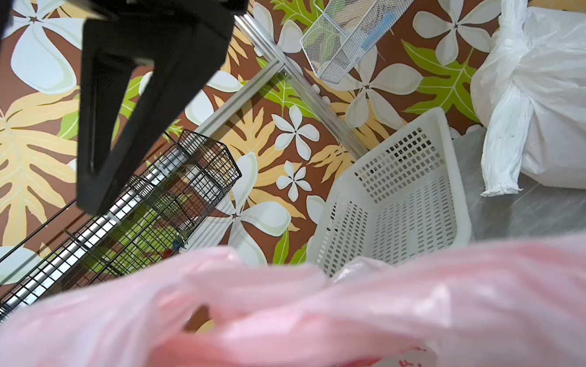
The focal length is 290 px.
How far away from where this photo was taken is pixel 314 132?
82.2cm

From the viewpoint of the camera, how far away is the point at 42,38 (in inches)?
21.62

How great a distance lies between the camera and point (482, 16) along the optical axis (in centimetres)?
48.7

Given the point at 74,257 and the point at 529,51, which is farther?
the point at 74,257

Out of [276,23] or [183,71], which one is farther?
[276,23]

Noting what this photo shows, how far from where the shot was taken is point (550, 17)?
32.8cm

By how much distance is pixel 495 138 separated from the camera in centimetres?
29.3

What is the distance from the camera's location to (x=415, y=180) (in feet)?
1.91

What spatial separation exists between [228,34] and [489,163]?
0.28 meters

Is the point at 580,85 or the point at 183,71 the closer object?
the point at 183,71

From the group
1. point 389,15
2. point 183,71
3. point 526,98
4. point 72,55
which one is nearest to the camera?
point 183,71

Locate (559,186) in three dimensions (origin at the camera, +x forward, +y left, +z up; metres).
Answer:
(0.326, -0.303, -0.003)

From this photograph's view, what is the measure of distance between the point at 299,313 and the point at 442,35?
62.0 centimetres

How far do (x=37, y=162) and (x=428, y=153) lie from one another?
687mm

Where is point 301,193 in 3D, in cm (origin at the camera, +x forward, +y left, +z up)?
(75.5, -2.3, -2.2)

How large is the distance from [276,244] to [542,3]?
0.63m

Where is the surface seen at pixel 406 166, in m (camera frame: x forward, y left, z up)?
(0.581, -0.228, 0.033)

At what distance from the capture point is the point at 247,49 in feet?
2.55

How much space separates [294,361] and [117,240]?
55.9 cm

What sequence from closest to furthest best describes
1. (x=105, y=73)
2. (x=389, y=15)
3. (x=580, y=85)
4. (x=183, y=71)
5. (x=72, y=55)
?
(x=183, y=71), (x=105, y=73), (x=580, y=85), (x=389, y=15), (x=72, y=55)

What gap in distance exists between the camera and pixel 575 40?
0.876ft

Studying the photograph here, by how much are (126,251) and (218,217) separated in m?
0.18

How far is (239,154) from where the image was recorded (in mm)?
698
